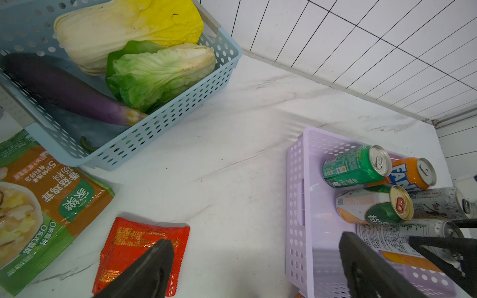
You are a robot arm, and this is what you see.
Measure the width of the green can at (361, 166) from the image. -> 62 millimeters
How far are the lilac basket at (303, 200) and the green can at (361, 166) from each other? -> 123 millimeters
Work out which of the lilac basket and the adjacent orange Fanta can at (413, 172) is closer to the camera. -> the lilac basket
